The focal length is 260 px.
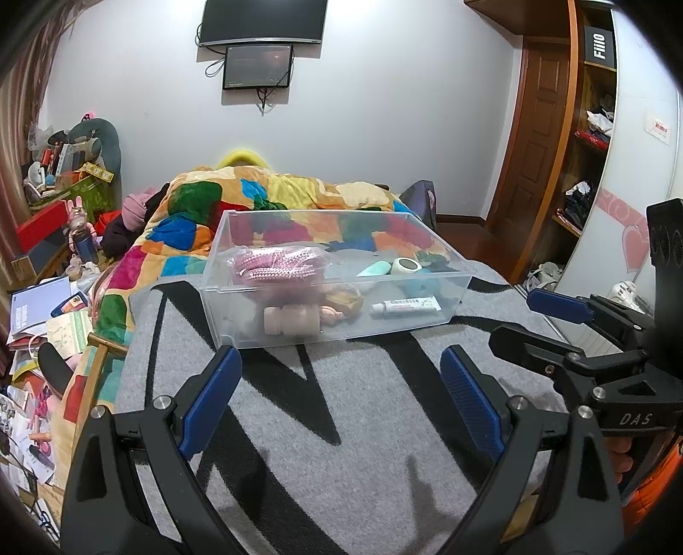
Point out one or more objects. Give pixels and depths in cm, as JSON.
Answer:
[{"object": "blanket", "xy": [341, 448], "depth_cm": 15.9}, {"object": "bin", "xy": [337, 333], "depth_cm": 24.0}, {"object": "quilt", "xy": [278, 197], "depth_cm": 81.6}]

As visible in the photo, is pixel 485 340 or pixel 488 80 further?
pixel 488 80

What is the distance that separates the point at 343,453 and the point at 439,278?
17.2 cm

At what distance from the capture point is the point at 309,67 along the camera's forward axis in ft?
4.031

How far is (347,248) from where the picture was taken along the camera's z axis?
0.363m

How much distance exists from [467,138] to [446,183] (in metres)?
0.451

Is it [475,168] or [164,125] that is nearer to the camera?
[164,125]

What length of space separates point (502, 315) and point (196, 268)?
0.584 metres

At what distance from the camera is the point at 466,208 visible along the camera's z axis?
2.246 m

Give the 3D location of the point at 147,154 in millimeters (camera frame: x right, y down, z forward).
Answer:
(-1234, -775, 1199)

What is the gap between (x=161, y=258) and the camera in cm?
49.5

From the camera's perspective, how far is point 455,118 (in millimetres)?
1673

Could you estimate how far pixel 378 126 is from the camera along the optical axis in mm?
1590

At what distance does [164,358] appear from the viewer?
0.191 metres

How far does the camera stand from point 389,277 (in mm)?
214

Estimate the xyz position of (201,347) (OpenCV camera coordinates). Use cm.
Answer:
(-13.0, 6.6, 21.3)

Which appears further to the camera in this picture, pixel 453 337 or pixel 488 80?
pixel 488 80

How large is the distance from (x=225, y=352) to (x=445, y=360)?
95mm
